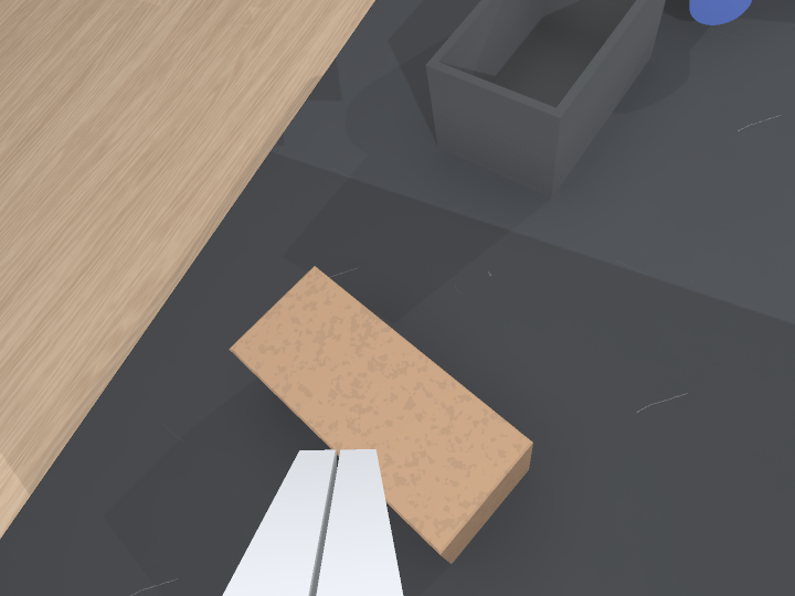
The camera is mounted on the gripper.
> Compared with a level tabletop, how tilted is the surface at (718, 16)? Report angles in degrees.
Approx. 90°.
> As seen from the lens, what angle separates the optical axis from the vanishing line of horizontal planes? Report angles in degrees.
Approx. 62°.
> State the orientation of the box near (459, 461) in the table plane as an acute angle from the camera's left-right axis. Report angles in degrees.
Approx. 43°.
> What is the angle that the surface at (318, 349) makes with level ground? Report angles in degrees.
Approx. 0°.
